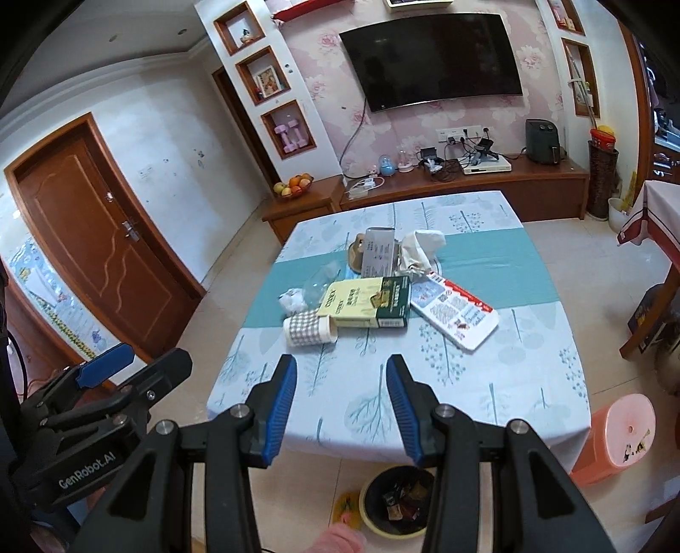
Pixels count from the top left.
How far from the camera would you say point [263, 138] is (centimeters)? 154.3 cm.
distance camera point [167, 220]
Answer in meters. 1.853 m.
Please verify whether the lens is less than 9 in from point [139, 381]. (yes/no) Yes.
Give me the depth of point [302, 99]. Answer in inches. 52.1 in.
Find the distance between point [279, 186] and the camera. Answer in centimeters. 157.7 cm.
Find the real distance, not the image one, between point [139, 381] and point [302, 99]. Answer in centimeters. 178.5 cm.
